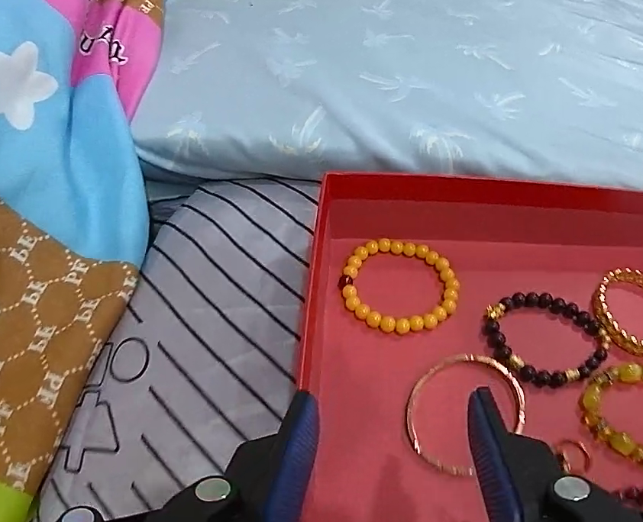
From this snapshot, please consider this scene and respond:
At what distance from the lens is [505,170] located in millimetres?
265

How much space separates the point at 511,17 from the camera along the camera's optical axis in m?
0.43

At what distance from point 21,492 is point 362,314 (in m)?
0.19

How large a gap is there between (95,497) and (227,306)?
12.3 centimetres

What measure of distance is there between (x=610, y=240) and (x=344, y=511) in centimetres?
22.6

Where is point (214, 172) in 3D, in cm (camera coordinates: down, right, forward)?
(-6.1, -7.4, 31.4)

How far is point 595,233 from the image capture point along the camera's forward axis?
25.4cm

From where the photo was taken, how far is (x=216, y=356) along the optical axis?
0.753ft

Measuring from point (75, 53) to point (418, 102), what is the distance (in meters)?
0.26

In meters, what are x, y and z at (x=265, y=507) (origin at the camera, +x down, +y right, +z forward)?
(0.044, -0.011, 0.075)

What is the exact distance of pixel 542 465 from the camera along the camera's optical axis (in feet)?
0.26

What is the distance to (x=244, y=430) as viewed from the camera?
0.20 meters

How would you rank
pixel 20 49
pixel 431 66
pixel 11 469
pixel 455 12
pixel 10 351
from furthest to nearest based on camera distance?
1. pixel 455 12
2. pixel 431 66
3. pixel 20 49
4. pixel 10 351
5. pixel 11 469

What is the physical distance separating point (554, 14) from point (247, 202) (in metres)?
0.44

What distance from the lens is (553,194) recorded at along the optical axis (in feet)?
0.78

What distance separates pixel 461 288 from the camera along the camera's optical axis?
0.813ft

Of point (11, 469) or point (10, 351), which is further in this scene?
point (10, 351)

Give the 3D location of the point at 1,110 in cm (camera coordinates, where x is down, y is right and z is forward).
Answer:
(-9.3, -20.2, 23.2)

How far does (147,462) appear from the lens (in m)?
0.19

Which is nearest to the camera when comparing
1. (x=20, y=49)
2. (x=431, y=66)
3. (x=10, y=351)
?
(x=10, y=351)

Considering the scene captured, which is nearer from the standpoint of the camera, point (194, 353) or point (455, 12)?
point (194, 353)

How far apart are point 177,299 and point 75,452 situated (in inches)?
3.99

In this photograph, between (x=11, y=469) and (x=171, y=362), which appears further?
(x=171, y=362)
